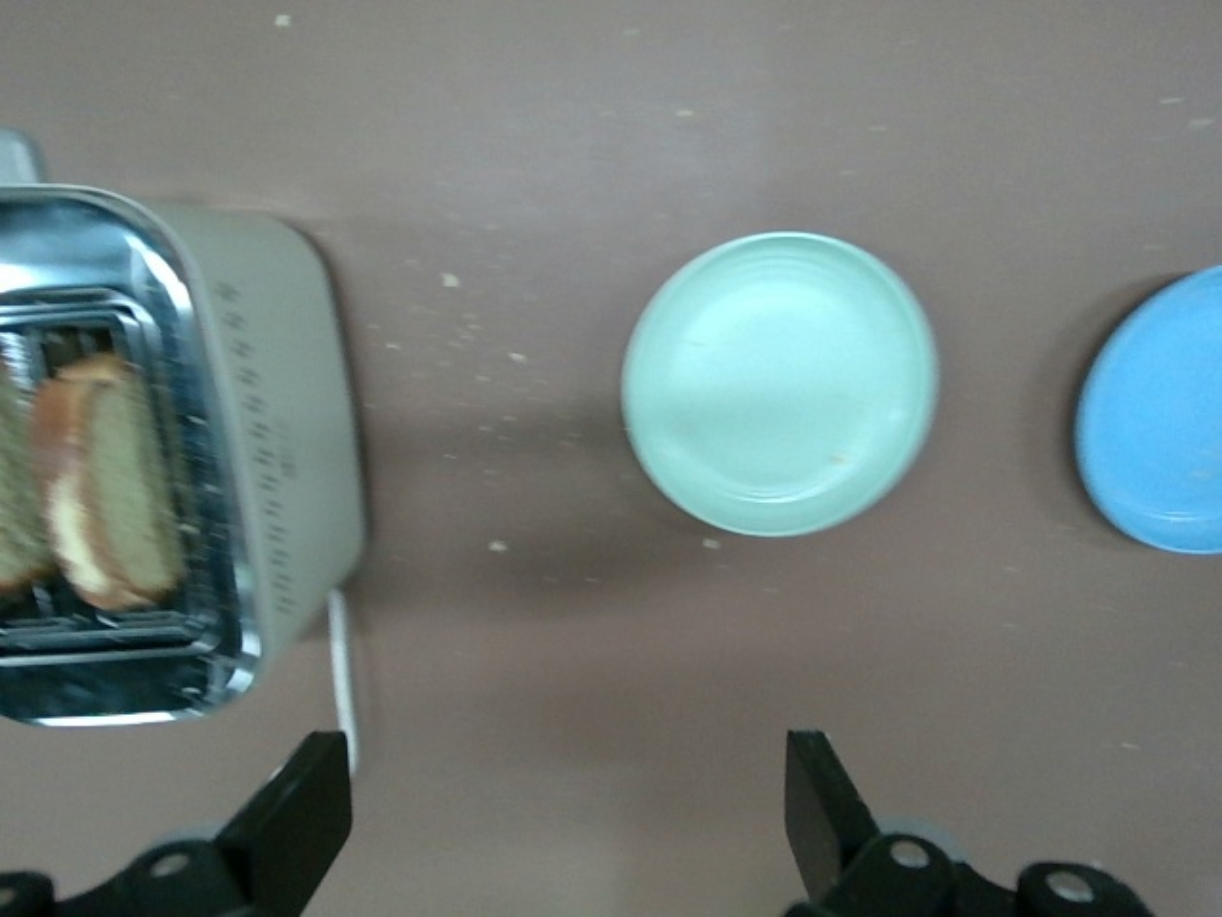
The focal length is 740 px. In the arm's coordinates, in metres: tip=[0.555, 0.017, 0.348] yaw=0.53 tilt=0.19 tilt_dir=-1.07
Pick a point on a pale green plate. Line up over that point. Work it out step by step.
Pale green plate: pixel (779, 381)
Spot straight below the gripper: (603, 413)
Gap right in the image ≈ 0.119 m
Gap up in the image ≈ 0.021 m
Image right, in the arm's axes = (cos(yaw), sin(yaw)) = (cos(0.53), sin(0.53)) = (0.863, 0.506)
Image up, in the arm's axes = (-sin(yaw), cos(yaw)) = (-0.506, 0.863)
Move = gap right × image right + gap up × image up = 0.119 × (0.863, 0.506) + 0.021 × (-0.506, 0.863) = (0.092, 0.078) m
New position = tip + move = (0.555, 0.017) + (0.092, 0.078) = (0.647, 0.095) m
Distance to move = √(0.092² + 0.078²) = 0.121 m
Lined up before moving (within 0.02 m)? 0.121 ≥ 0.02, so no
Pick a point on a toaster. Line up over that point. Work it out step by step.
Toaster: pixel (289, 442)
Spot straight below the gripper: (603, 413)
Gap right in the image ≈ -0.161 m
Gap up in the image ≈ 0.014 m (measured in the arm's xy plane; from this camera angle, the point appears below the landing spot)
Image right, in the arm's axes = (cos(yaw), sin(yaw)) = (cos(0.53), sin(0.53)) = (0.863, 0.506)
Image up, in the arm's axes = (-sin(yaw), cos(yaw)) = (-0.506, 0.863)
Move = gap right × image right + gap up × image up = -0.161 × (0.863, 0.506) + 0.014 × (-0.506, 0.863) = (-0.146, -0.069) m
New position = tip + move = (0.555, 0.017) + (-0.146, -0.069) = (0.409, -0.052) m
Distance to move = √((-0.146)² + (-0.069)²) = 0.161 m
Lined up before moving (within 0.02 m)? 0.161 ≥ 0.02, so no
